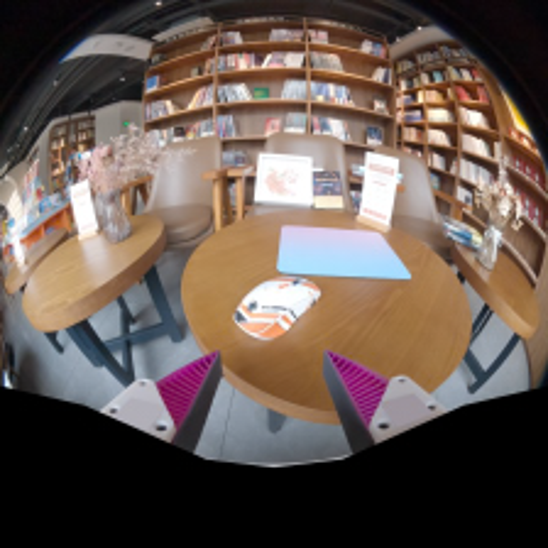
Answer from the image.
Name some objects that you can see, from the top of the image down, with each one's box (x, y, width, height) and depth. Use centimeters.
- framed picture: [367, 125, 17, 19]; 162.0 cm
- beige leather chair: [247, 132, 105, 83]; 102.2 cm
- beige leather chair: [144, 137, 81, 110]; 108.7 cm
- beige leather chair: [374, 144, 76, 118]; 103.9 cm
- white sign: [357, 152, 42, 76]; 49.2 cm
- framed picture: [254, 154, 59, 54]; 100.7 cm
- dark book: [313, 171, 29, 37]; 99.7 cm
- glass vase: [98, 191, 34, 51]; 44.3 cm
- pink blue mouse pad: [276, 225, 135, 54]; 42.3 cm
- white orange computer mouse: [232, 276, 88, 64]; 25.1 cm

